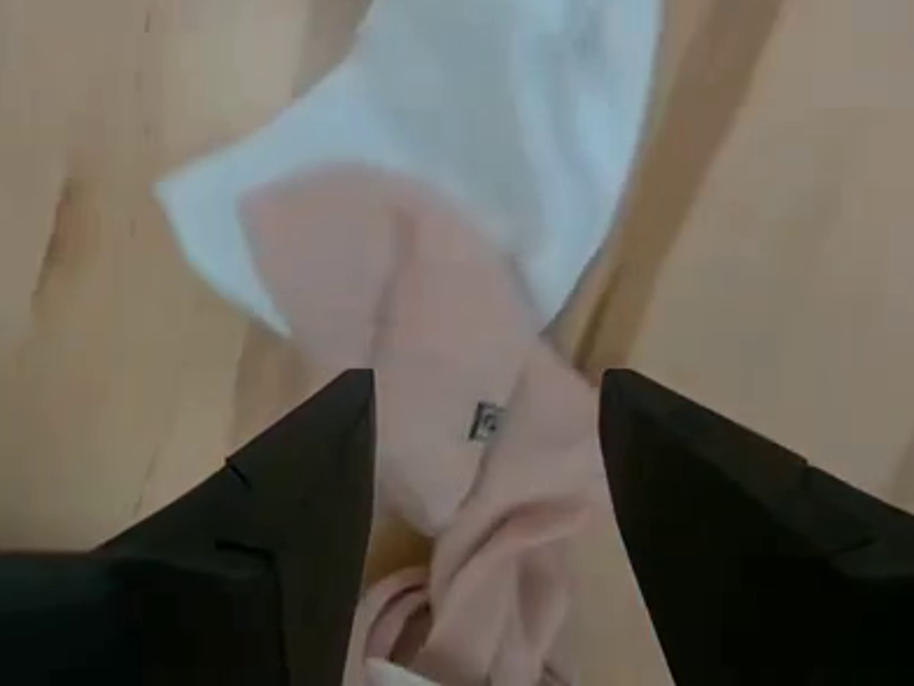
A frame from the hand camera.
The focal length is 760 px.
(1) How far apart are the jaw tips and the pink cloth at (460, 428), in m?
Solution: Roughly 0.067 meters
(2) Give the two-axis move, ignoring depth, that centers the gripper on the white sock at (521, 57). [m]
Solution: 0.013 meters to the right, 0.044 meters up
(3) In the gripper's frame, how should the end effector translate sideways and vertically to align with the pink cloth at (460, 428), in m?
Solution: 0.001 meters to the right, 0.038 meters down
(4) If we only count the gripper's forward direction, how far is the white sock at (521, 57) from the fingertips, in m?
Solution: Roughly 0.066 meters
